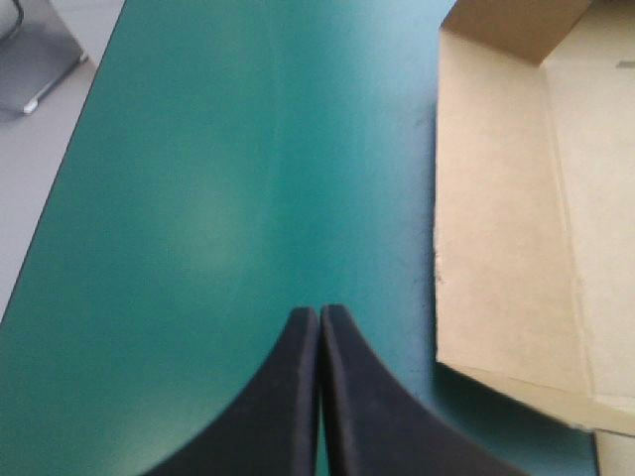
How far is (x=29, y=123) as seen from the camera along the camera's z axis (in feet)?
6.88

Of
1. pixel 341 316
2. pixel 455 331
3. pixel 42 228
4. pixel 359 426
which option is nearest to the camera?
pixel 359 426

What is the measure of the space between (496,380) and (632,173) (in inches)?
7.39

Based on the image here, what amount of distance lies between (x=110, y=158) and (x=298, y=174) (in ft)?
0.57

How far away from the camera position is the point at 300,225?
0.37 metres

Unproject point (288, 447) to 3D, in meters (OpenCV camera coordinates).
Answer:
(-0.003, 0.030, 0.064)

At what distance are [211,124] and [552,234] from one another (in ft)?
0.95

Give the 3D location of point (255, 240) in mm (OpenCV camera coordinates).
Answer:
(-44, 20, 368)

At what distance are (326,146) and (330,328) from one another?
316 mm

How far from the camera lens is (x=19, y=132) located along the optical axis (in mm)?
2081

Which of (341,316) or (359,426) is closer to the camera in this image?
(359,426)

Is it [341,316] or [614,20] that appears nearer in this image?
[341,316]

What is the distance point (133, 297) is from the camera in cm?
35.7

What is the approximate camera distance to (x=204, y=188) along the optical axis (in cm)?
40.2

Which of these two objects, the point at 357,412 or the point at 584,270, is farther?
the point at 584,270

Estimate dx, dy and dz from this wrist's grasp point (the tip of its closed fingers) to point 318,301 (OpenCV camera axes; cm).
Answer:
(0.2, 2.9, 21.3)

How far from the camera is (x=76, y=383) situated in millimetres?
329

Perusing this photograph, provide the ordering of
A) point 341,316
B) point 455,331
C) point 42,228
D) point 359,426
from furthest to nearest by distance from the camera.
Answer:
1. point 42,228
2. point 455,331
3. point 341,316
4. point 359,426

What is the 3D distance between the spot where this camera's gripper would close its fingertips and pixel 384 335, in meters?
0.20

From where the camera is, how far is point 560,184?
35.4cm

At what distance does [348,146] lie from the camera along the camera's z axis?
15.94 inches

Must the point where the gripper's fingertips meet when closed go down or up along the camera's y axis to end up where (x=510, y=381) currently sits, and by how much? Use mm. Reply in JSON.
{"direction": "down", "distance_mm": 64}

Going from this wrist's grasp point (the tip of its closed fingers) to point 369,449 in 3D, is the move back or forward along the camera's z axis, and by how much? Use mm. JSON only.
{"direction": "back", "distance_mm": 57}

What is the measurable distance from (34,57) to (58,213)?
235.5cm

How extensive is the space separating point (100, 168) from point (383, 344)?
288mm

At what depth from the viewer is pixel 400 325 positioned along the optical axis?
0.32m

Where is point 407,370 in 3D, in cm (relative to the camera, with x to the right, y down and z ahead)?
(5.7, 9.6, 30.1)
